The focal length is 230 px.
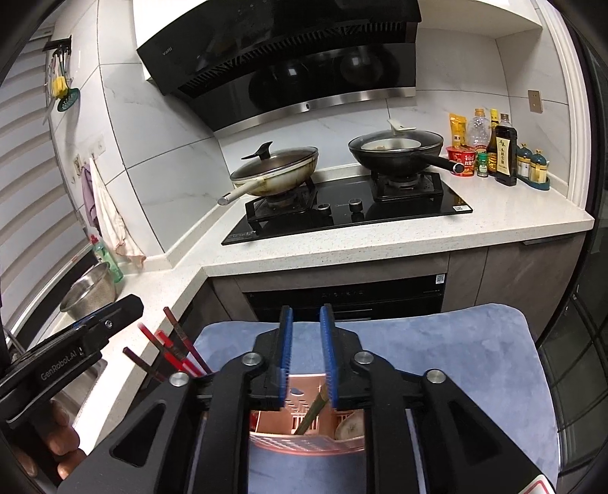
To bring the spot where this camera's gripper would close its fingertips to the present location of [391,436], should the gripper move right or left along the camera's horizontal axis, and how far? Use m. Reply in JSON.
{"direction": "right", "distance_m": 0.020}

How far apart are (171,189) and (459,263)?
92.0 cm

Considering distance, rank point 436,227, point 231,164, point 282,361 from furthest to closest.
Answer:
point 231,164 > point 436,227 > point 282,361

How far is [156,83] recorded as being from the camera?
53.7 centimetres

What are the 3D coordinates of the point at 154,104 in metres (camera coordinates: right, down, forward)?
(-0.540, -0.538, 0.577)

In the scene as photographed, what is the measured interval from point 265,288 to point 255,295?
53 millimetres

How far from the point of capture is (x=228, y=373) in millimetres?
68

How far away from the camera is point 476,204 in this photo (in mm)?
547

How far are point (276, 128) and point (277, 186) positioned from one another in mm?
419

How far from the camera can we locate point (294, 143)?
3.151 feet

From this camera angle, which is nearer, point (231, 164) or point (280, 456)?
point (280, 456)

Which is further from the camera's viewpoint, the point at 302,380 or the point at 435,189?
the point at 435,189

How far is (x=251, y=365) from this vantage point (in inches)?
2.87

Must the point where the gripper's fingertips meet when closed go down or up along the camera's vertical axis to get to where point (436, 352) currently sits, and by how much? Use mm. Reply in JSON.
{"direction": "down", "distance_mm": 120}

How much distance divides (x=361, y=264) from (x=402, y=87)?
71.7 centimetres

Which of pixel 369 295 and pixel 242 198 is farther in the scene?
pixel 242 198

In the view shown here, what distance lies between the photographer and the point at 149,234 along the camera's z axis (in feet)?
2.05

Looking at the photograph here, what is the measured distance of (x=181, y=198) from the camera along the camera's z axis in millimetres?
749

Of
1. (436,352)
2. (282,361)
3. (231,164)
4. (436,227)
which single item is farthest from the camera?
(231,164)

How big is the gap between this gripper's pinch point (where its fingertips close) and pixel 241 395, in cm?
7.3

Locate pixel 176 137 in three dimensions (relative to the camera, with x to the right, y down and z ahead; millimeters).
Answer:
(-490, -449, 716)

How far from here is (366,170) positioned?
94.2cm

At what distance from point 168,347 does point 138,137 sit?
0.70 meters

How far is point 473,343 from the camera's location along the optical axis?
0.979 ft

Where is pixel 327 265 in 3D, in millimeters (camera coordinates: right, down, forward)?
(53, 23, 563)

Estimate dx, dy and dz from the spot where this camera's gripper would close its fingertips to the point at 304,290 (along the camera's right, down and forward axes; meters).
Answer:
(-0.005, 0.061, 0.519)

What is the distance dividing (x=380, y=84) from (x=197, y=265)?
2.976 ft
